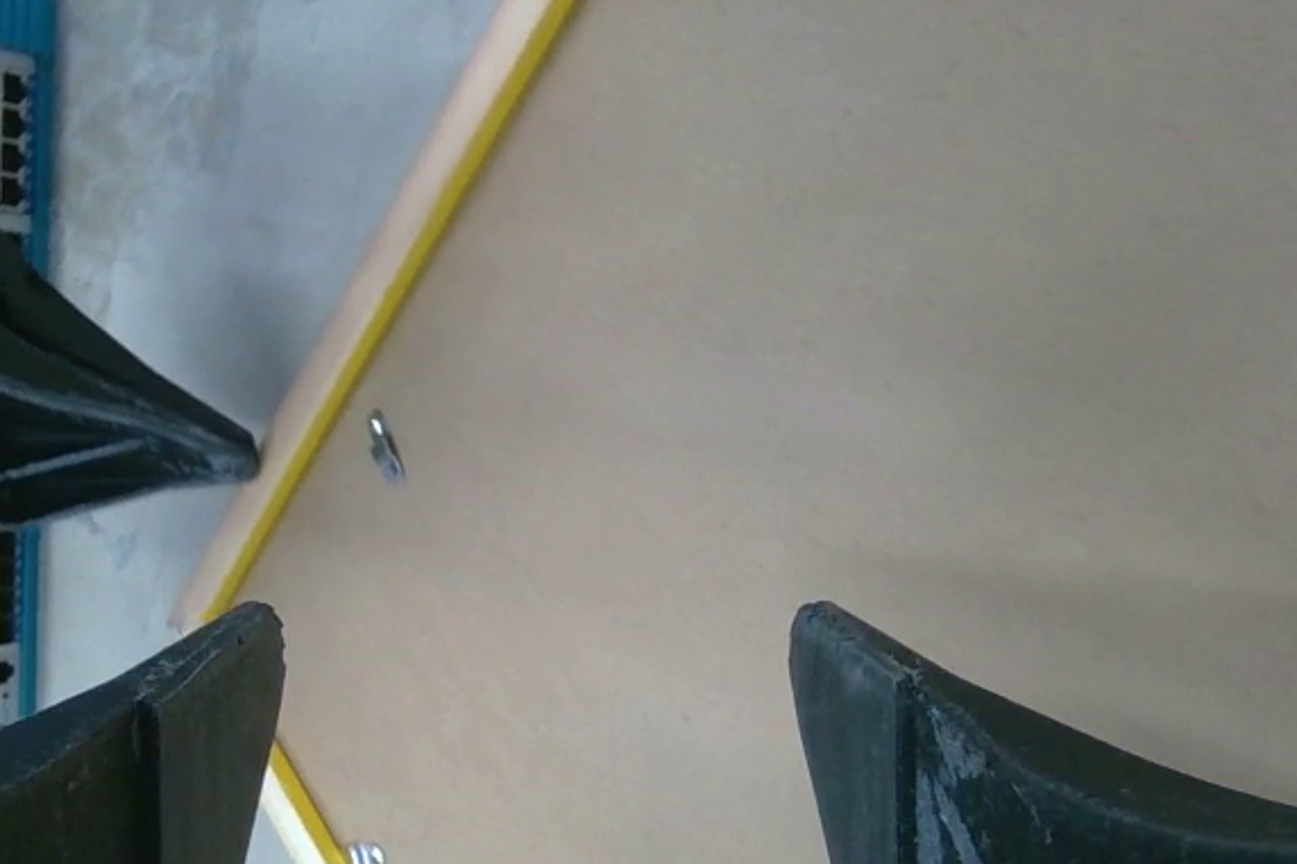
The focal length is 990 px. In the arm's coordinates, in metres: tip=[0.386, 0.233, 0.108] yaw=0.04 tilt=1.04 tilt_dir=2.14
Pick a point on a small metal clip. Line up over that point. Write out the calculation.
Small metal clip: at (384, 452)
Where the gripper would land: (810, 568)
Gap right in the image ~ -0.134 m
Gap up in the image ~ 0.026 m
Image right, in the arm's axes = (cos(yaw), sin(yaw)) = (cos(0.04), sin(0.04)) = (0.999, 0.040)
Image up, in the arm's axes = (-sin(yaw), cos(yaw)) = (-0.040, 0.999)
Move = gap right * image right + gap up * image up = -0.134 * (0.999, 0.040) + 0.026 * (-0.040, 0.999) = (-0.135, 0.021) m
Target = tip + move = (0.386, 0.233) + (-0.135, 0.021) = (0.251, 0.254) m
Distance to move = sqrt((-0.135)**2 + 0.021**2) = 0.137 m
Lined up to begin with (within 0.02 m)? 0.137 >= 0.02, so no
